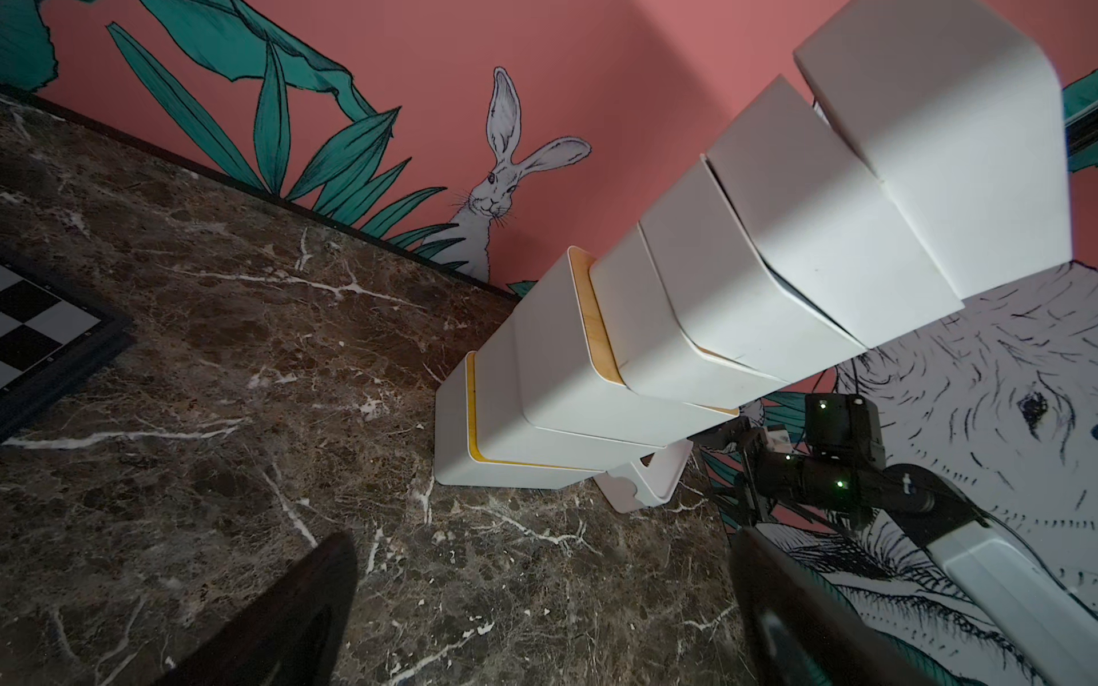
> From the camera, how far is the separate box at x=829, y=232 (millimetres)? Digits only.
215
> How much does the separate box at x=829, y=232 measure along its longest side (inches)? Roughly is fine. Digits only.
8
